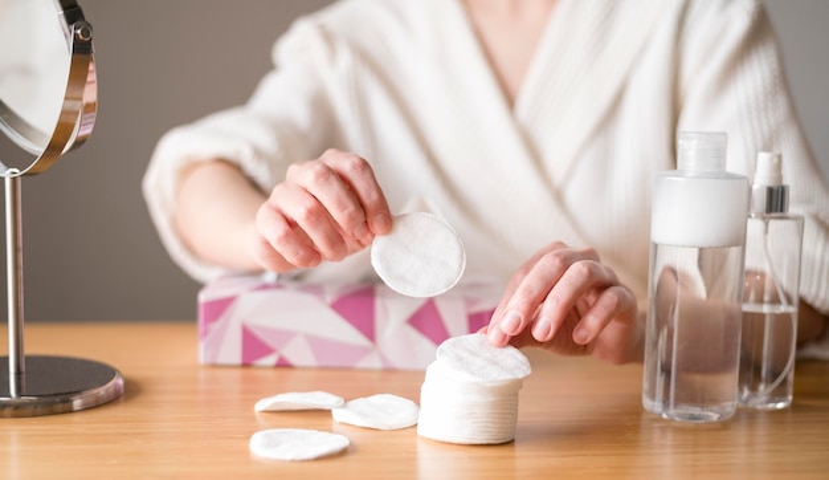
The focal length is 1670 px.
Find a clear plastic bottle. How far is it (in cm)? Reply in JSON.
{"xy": [695, 284], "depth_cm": 101.5}
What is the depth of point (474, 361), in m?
0.97
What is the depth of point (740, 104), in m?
1.32
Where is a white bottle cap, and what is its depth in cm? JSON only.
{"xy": [702, 151], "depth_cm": 99.8}
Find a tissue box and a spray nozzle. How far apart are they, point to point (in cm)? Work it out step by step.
Tissue box: pixel (331, 322), depth ≈ 116.3 cm
Spray nozzle: pixel (770, 186), depth ≈ 105.5 cm
Offset across the image ≈ 29.7 cm
Depth offset = 116.3 - 105.5 = 10.8 cm
Distance = sqrt(offset across the image^2 + depth offset^2) = sqrt(29.7^2 + 10.8^2) = 31.6 cm
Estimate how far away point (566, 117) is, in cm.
140.8
